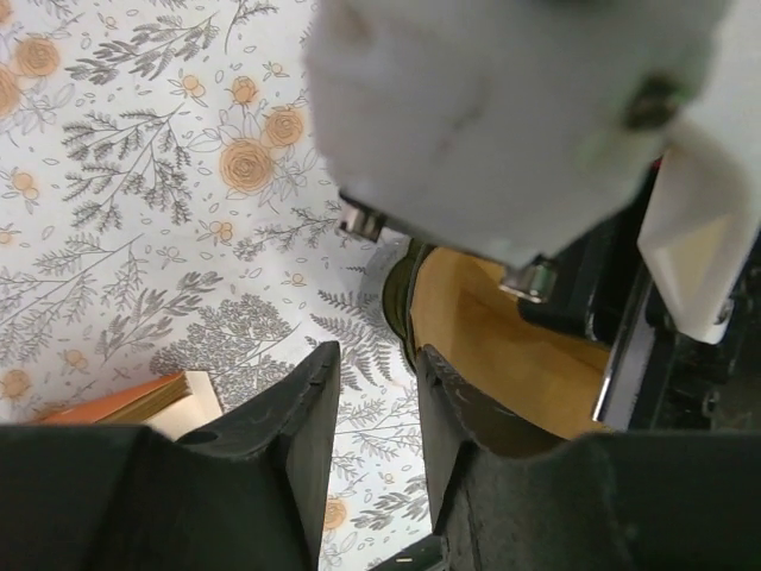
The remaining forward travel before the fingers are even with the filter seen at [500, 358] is 1.8 centimeters.
